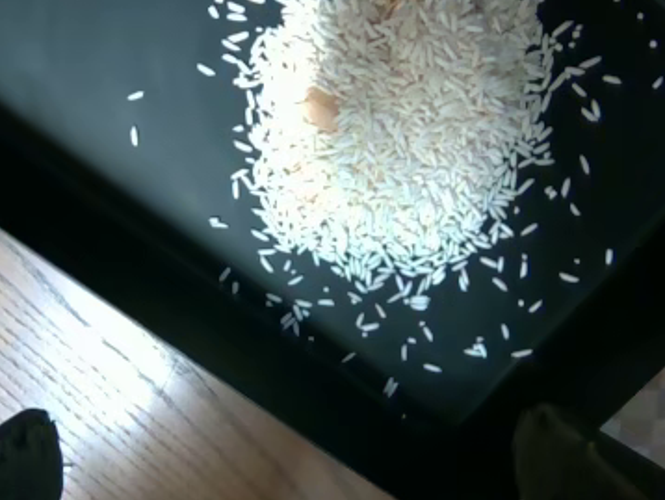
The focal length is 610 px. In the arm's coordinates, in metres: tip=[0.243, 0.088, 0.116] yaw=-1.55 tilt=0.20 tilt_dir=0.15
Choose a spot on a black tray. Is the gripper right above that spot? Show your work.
Black tray: pixel (28, 162)
Where the gripper would land: (290, 231)
Offset right in the picture ≈ -0.093 m
Offset up in the picture ≈ 0.024 m
Picture right, in the arm's axes = (cos(yaw), sin(yaw)) = (cos(-1.55), sin(-1.55)) = (0.021, -1.000)
Picture up, in the arm's axes = (-sin(yaw), cos(yaw)) = (1.000, 0.021)
Move = offset right × picture right + offset up × picture up = -0.093 × (0.021, -1.000) + 0.024 × (1.000, 0.021) = (0.022, 0.094) m
Target = tip + move = (0.243, 0.088) + (0.022, 0.094) = (0.265, 0.182) m
Distance to move = √(0.022² + 0.094²) = 0.097 m
Lined up (within 0.02 m)? 0.097 ≥ 0.02, so no
